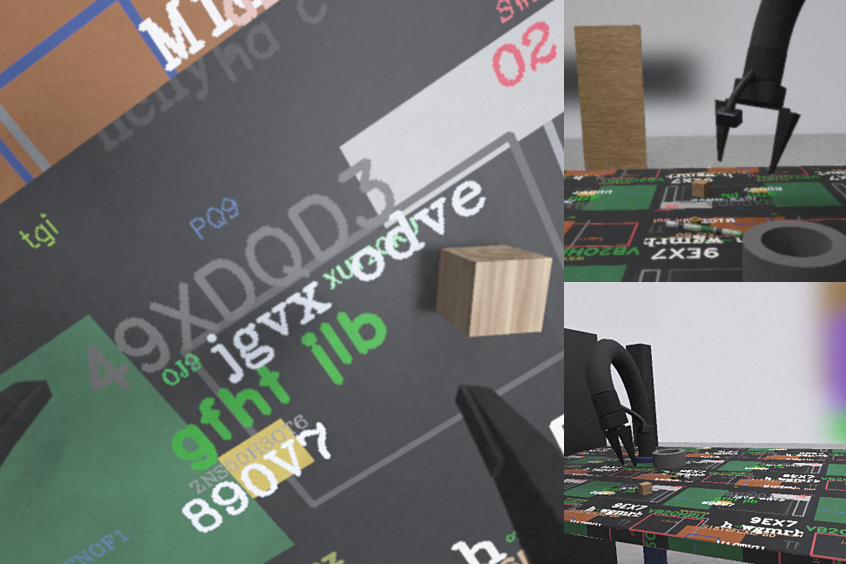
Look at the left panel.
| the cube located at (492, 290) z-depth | 12.5 centimetres |
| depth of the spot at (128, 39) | 12.3 centimetres |
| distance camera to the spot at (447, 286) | 14.2 centimetres |
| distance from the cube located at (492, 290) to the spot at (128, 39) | 13.8 centimetres |
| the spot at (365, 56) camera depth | 12.8 centimetres |
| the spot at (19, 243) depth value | 13.6 centimetres |
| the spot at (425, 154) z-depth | 13.7 centimetres |
